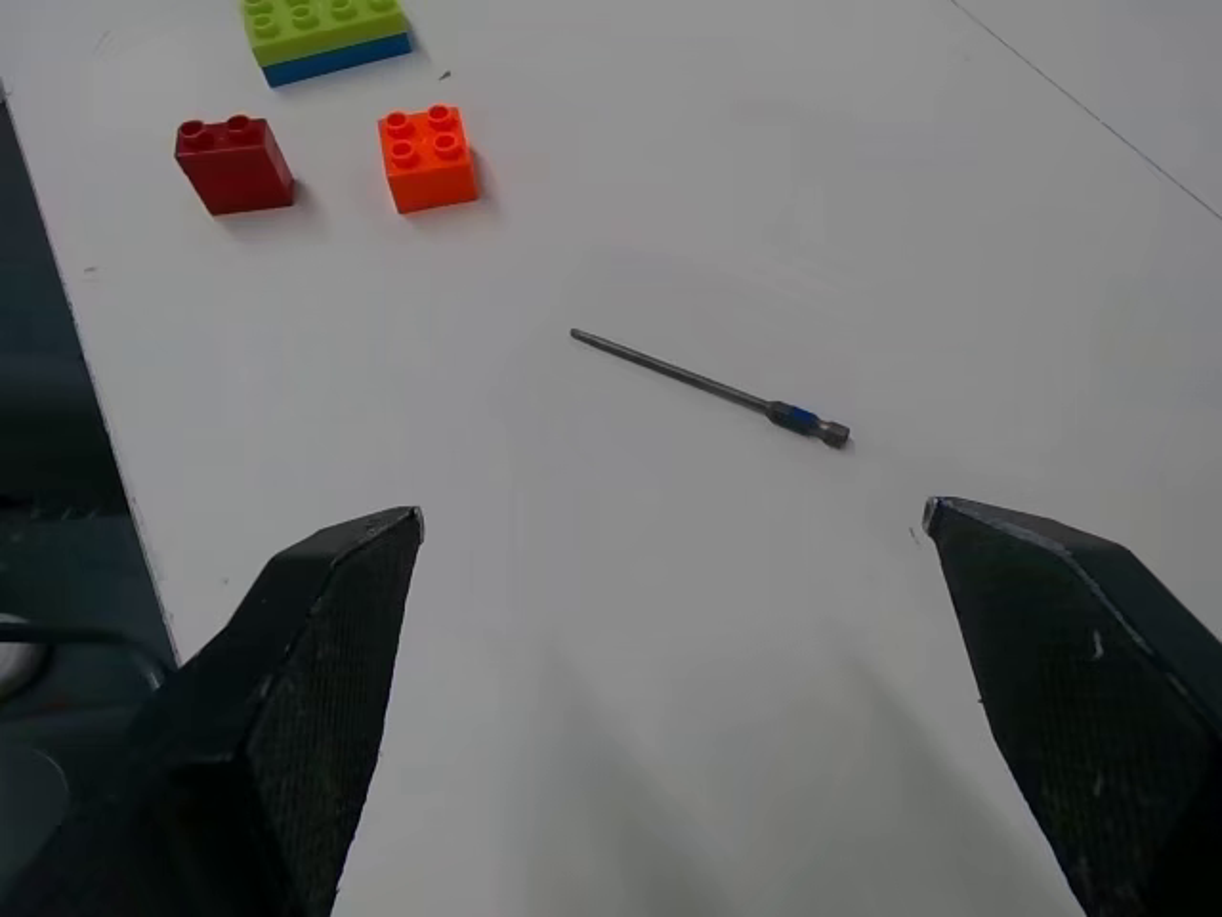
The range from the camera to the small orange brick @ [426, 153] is 11 inches.
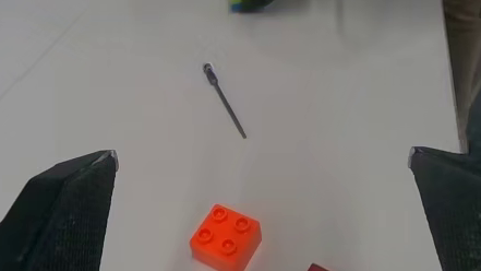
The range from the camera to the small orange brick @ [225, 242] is 10 inches.
